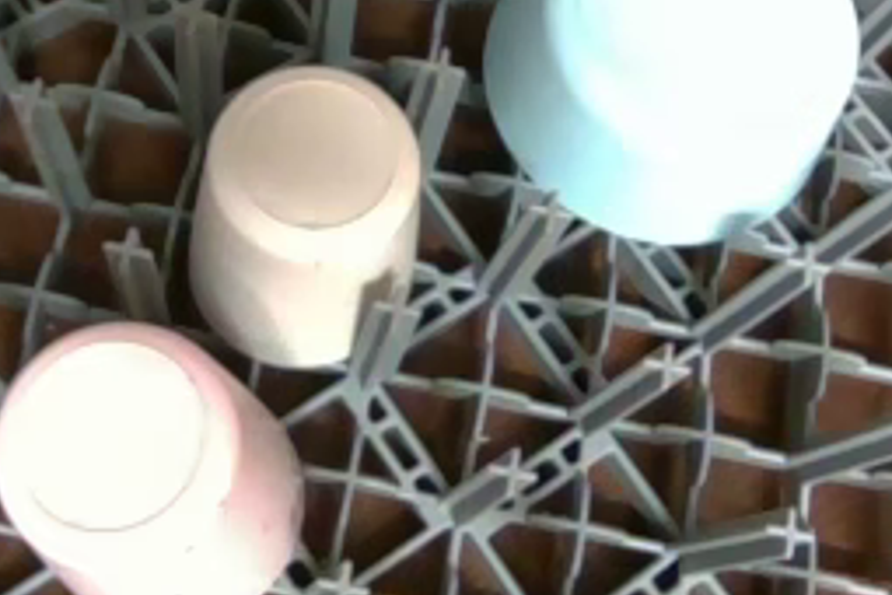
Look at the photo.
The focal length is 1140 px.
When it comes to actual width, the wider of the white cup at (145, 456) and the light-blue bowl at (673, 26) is the light-blue bowl.
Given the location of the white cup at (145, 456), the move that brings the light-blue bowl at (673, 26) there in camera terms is 5.6 in left, 4.5 in down and 3.3 in back.
